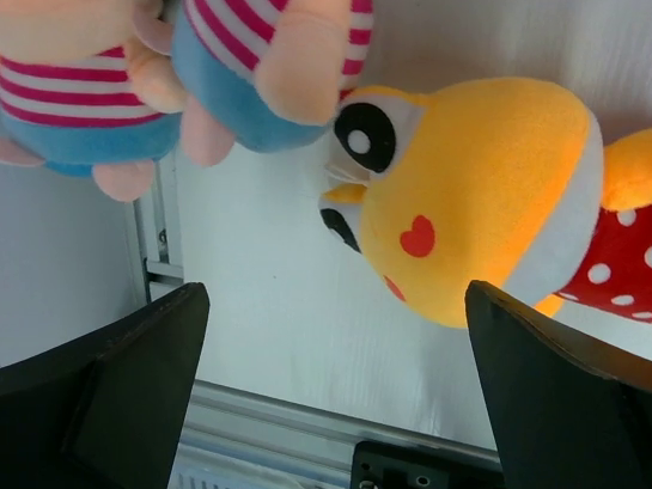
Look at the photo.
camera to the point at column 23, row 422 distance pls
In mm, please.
65 mm.
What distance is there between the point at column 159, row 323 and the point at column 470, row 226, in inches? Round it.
4 in.
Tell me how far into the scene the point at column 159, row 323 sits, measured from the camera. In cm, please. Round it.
11 cm.
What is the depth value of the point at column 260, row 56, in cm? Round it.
16 cm.
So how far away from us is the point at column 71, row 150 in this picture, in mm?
231 mm.
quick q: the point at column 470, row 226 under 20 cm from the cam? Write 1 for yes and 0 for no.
1
